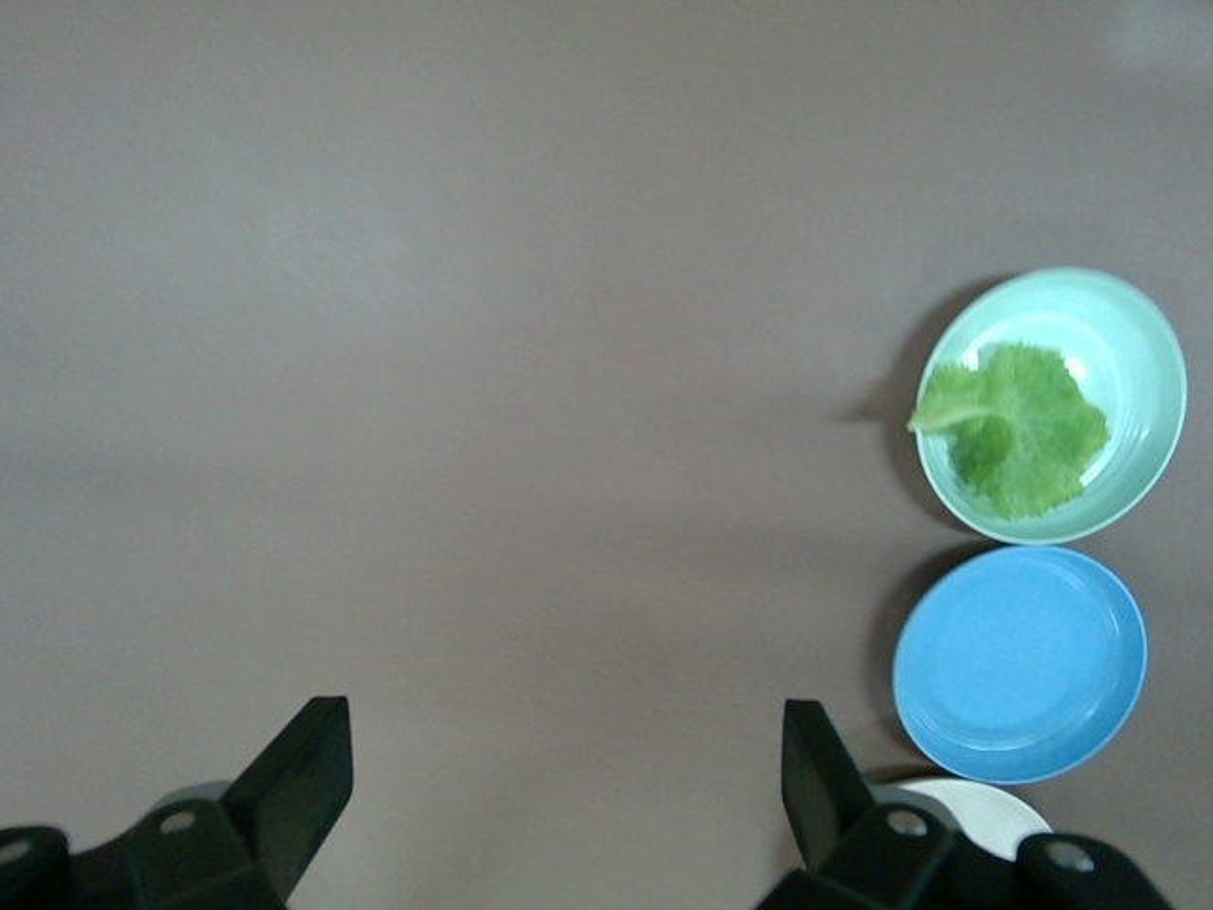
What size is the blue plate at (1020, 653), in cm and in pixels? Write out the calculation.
Actual span ≈ 20.0 cm
Edge pixels: (895, 665), (1145, 665)
Apparent span = 1145 − 895 = 250 px
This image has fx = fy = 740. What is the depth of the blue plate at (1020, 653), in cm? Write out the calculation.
Distance from the camera = focal length × actual span / apparent span = 740 × 20.0 / 250 = 59.2 cm
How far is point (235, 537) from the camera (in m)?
0.556
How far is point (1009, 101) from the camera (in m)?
0.513
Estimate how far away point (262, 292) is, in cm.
52.4
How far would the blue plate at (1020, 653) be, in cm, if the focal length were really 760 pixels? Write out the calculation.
Distance from the camera = focal length × actual span / apparent span = 760 × 20.0 / 250 = 60.8 cm
